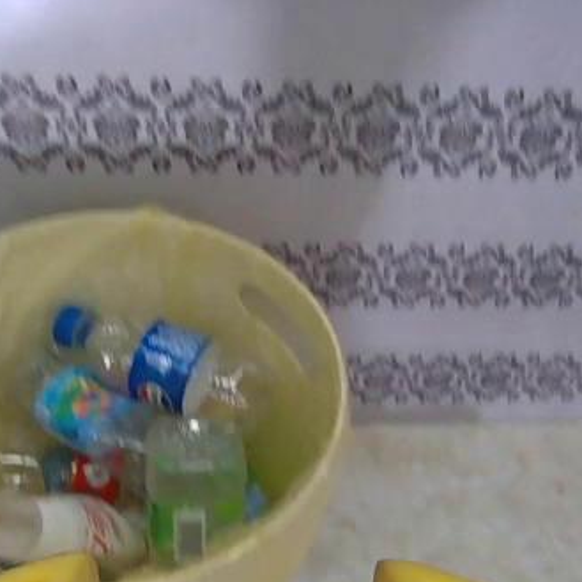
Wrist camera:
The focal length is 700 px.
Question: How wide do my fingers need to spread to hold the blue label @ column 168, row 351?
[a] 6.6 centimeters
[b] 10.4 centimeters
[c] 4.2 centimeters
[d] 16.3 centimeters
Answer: [c] 4.2 centimeters

